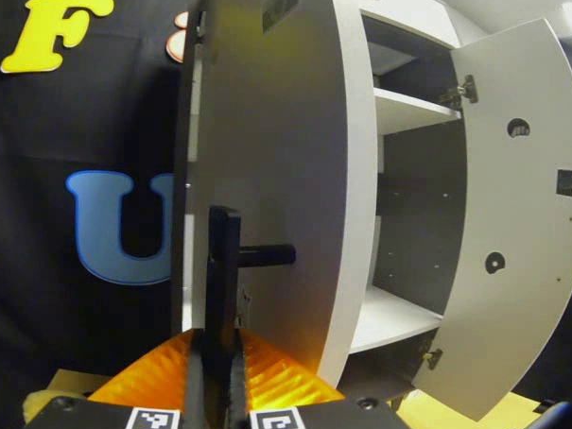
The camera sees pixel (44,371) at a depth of 5 in.
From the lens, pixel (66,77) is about 5 in away.
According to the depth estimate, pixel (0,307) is 4 in from the camera.
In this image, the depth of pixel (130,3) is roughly 5 in.
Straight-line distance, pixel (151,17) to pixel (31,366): 11 in.
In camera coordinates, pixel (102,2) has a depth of 4 in.
